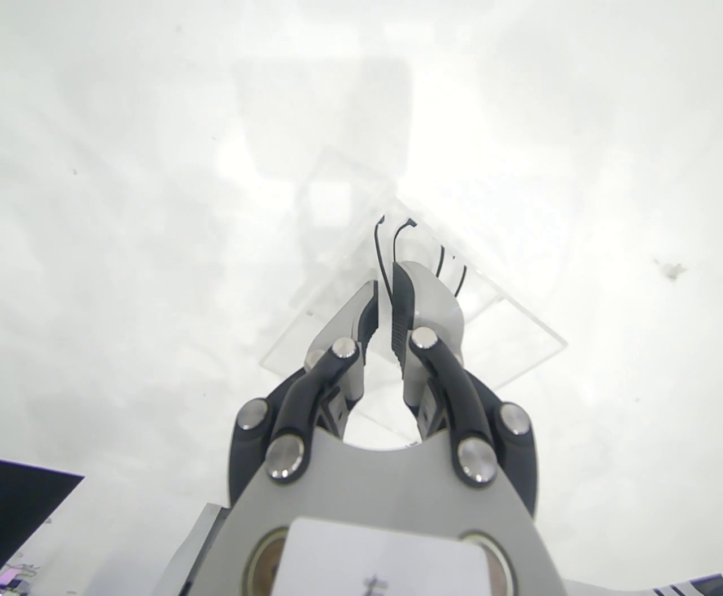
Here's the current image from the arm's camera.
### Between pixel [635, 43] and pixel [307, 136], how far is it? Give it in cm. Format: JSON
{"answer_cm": 12.7}

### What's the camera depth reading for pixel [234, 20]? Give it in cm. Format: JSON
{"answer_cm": 8.9}

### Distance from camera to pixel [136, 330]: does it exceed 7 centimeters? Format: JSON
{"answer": true}

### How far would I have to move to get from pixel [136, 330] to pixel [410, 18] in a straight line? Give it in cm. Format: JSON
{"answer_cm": 21.3}

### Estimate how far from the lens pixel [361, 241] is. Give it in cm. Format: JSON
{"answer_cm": 12.8}

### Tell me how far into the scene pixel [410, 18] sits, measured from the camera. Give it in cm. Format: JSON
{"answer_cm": 8.9}

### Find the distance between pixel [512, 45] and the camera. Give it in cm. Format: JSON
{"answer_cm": 9.2}

